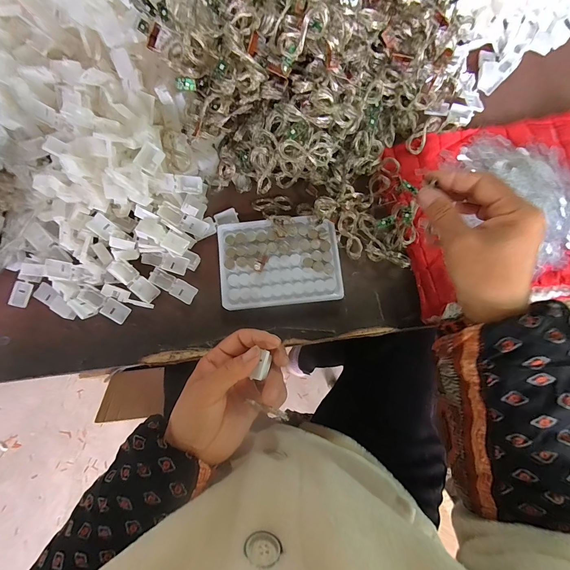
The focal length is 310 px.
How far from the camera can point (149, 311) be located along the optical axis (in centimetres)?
35.2

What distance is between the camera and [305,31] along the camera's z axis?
0.890 feet

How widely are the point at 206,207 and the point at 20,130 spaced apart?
0.218 meters

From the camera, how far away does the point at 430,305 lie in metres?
0.337

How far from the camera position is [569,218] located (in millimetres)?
345

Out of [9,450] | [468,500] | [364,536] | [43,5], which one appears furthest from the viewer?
[9,450]

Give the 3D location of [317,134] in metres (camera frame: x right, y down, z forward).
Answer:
(0.032, -0.149, 0.307)

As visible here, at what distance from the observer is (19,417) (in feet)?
3.318

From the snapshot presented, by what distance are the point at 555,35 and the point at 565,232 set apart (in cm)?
26.7

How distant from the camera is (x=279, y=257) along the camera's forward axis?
13.52 inches

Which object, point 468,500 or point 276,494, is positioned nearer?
point 276,494

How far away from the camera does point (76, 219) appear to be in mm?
328

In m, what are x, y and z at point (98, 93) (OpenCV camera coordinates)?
(-0.195, -0.200, 0.325)

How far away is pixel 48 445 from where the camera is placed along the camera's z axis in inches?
39.21

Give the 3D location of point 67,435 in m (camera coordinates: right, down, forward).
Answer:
(-0.703, 0.485, 1.004)

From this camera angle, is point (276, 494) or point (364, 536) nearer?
point (364, 536)

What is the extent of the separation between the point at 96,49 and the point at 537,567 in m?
0.579

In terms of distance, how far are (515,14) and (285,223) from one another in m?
0.401

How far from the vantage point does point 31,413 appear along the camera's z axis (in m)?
1.011

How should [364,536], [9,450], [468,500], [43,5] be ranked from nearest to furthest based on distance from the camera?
[364,536]
[468,500]
[43,5]
[9,450]

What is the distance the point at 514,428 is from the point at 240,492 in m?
0.213

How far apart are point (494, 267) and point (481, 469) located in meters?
0.166
